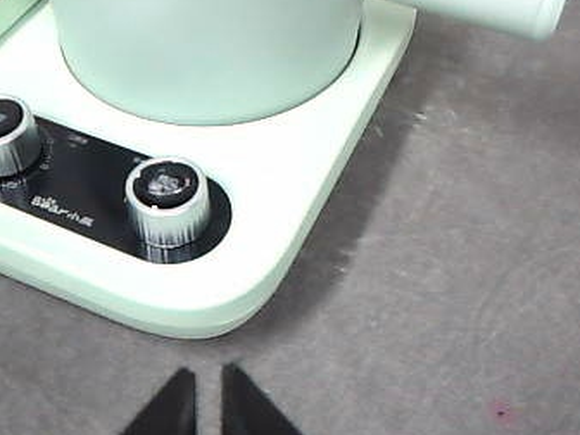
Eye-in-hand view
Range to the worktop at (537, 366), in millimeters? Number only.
346
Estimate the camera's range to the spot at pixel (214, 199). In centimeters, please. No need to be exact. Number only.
32
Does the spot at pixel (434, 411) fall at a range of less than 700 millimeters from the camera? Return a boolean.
true
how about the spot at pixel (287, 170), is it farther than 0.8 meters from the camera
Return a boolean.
false
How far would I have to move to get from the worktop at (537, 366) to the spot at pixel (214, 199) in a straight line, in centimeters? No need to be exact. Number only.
15
